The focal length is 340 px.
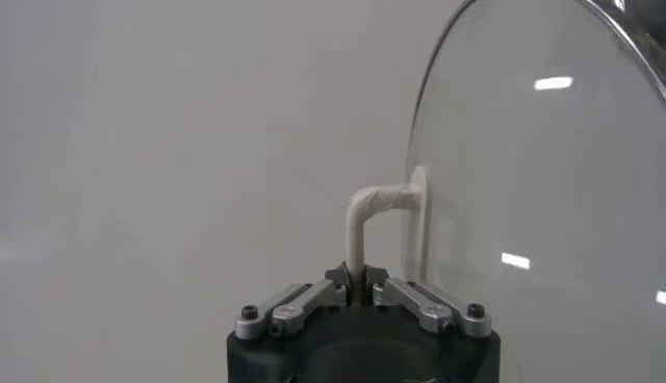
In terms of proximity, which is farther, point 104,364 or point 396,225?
point 104,364

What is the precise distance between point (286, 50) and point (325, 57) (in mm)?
66

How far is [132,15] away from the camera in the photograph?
0.606 metres

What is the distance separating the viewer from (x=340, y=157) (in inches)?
20.72

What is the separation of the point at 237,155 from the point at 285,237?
158mm

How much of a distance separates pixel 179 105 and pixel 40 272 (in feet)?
1.456

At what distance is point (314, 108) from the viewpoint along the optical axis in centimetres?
53.5

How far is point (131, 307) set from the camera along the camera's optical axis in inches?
24.14

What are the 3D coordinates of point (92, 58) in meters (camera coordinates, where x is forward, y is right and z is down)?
(0.629, -0.451, -0.249)

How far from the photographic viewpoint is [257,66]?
1.827 feet

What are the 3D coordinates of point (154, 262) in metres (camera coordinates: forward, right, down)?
(0.602, -0.319, 0.124)

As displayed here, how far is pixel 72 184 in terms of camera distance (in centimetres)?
65.0

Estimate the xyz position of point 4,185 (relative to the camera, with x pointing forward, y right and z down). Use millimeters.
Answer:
(689, -670, -14)

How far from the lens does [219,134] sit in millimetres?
575

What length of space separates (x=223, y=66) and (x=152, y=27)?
15.8 cm

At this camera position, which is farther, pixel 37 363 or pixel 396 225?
pixel 37 363

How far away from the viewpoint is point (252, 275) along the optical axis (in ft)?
1.841

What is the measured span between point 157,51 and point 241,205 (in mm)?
315

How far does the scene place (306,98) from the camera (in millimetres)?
538

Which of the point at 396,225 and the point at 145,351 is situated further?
the point at 145,351

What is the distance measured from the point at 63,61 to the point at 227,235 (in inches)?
18.46
